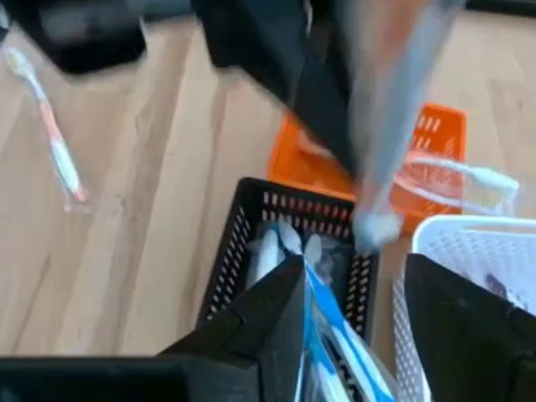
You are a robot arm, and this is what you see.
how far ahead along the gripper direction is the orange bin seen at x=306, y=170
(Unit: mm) 266 millimetres from the fingertips.
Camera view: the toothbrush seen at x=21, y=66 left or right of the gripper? Easy: left.
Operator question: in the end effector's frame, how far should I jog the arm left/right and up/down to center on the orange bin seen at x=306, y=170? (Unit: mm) It's 17 millimetres left and 53 millimetres down.
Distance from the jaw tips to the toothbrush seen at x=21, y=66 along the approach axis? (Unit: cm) Still 31.9 centimetres.
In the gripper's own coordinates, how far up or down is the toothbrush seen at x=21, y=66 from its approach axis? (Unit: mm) The gripper should go 34 millimetres up.
